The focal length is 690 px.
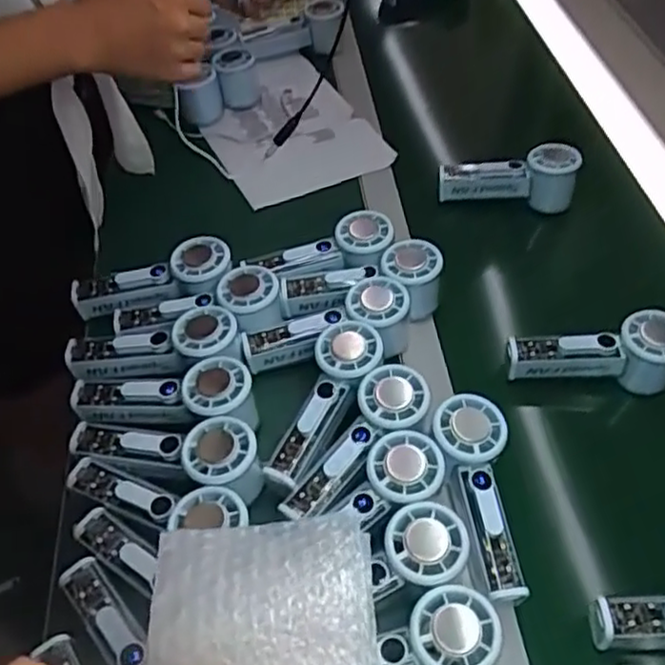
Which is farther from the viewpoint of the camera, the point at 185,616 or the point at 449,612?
the point at 449,612

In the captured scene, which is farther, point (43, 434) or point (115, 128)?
point (43, 434)

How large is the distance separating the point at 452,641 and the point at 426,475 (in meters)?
0.114

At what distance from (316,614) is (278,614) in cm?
2.2

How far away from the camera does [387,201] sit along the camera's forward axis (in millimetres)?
835

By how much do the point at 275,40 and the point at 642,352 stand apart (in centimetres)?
64.9

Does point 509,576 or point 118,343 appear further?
point 118,343

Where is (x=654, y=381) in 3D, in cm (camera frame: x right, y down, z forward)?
(29.3, 4.5, 62.9)

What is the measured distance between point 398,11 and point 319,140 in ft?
1.395

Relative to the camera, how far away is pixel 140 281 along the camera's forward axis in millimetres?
665

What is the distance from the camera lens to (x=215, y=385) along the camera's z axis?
0.568 m

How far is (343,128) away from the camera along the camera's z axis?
88.3 cm

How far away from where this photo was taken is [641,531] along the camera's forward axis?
76.8 cm

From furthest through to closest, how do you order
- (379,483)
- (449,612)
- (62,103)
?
(62,103) > (379,483) > (449,612)

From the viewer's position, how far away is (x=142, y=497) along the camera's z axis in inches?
20.33

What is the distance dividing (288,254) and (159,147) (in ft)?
1.032

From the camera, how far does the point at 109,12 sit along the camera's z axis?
20.83 inches

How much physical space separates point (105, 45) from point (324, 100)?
1.354 ft

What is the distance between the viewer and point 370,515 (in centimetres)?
50.9

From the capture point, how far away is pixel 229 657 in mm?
383

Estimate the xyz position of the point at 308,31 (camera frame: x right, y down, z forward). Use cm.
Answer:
(-3.4, -41.7, 96.1)

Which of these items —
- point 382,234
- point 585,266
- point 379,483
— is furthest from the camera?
point 585,266

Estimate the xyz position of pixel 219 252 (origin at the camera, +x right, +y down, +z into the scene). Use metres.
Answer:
(-0.107, -0.075, 0.656)
